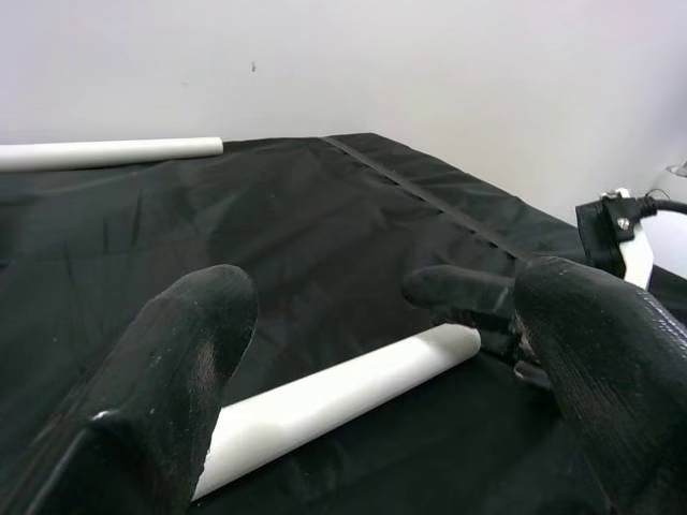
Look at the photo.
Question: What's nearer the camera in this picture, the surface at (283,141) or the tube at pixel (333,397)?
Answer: The tube at pixel (333,397).

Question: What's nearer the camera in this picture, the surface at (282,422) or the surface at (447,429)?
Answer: The surface at (282,422).

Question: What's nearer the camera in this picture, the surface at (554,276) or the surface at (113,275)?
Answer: The surface at (554,276).

